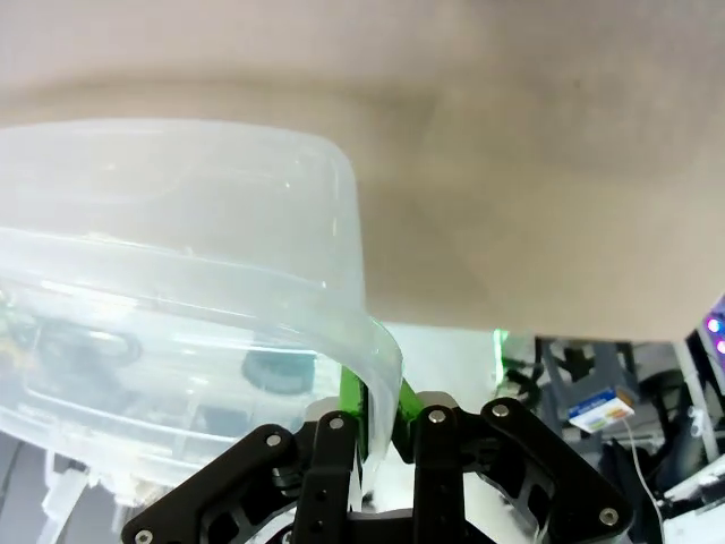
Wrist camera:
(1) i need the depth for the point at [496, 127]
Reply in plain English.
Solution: The point at [496, 127] sits 17.2 cm from the camera.
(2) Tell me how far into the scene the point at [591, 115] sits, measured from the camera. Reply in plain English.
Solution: Relative to the camera, the point at [591, 115] sits at a depth of 15.9 cm.
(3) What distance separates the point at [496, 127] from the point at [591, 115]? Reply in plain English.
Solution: As the crow flies, the point at [496, 127] to the point at [591, 115] is 4.7 cm.
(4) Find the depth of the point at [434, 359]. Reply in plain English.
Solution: Seen from the camera, the point at [434, 359] lies at a depth of 37.0 cm.
